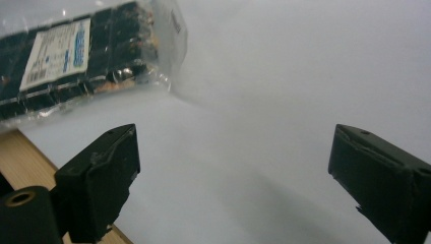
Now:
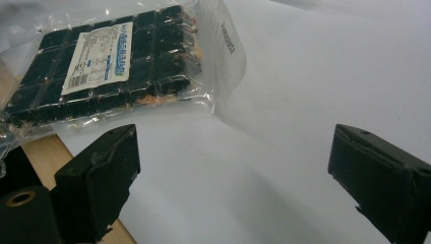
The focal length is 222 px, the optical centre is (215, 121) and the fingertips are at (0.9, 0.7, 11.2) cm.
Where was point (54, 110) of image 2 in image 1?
[13, 105]
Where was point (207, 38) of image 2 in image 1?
[161, 27]
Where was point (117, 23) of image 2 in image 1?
[74, 21]
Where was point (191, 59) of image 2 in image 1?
[147, 46]
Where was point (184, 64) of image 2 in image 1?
[140, 51]
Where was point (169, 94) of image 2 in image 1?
[127, 78]
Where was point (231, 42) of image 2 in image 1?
[177, 23]
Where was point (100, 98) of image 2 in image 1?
[60, 89]
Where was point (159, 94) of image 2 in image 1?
[118, 79]
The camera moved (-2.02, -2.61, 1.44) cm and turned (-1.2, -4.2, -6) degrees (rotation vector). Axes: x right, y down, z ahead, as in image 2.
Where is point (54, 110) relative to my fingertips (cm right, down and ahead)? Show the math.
Match in image 1: (13, 105)
Lens distortion: small
With the camera's turn undone = (13, 105) rotated by (1.2, 4.2, 6) degrees = (43, 82)
Disparity in y = 82 - 110 = -28 px
Pixels from centre = 82 - 121 = -39 px
Depth = (focal length * move down - pixels from centre * move ahead) / disparity = (222 * (-2.61) - (-39) * 1.44) / (-28) = (-579.42 - (-56.16)) / (-28) = -523.26 / (-28) = 18.7 cm
Right of the camera ~ -13.7 cm
Down from the camera ~ -1.0 cm
From the fingertips = (right, down, depth) - fingertips = (-13.7, -1.0, 18.7) - (0.9, 0.7, 11.2) = (-14.6, -1.7, 7.5) cm
Is that point where the fingertips would close? no
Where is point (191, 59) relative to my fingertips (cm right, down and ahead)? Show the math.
Match in image 1: (147, 46)
Lens distortion: small
With the camera's turn undone = (147, 46) rotated by (1.2, 4.2, 6) degrees = (172, 36)
Disparity in y = 36 - 59 = -23 px
Pixels from centre = 36 - 121 = -85 px
Depth = (focal length * move down - pixels from centre * move ahead) / disparity = (222 * (-2.61) - (-85) * 1.44) / (-23) = (-579.42 - (-122.4)) / (-23) = -457.02 / (-23) = 19.9 cm
Right of the camera = (x - centre x) * depth / focal length = (191 - 215) * 19.9 / 222 = -2.2 cm
Down from the camera = (y - centre y) * depth / focal length = (59 - 121) * 19.9 / 222 = -5.6 cm
From the fingertips = (right, down, depth) - fingertips = (-2.2, -5.6, 19.9) - (0.9, 0.7, 11.2) = (-3.1, -6.3, 8.7) cm
Is that point where the fingertips would close? no
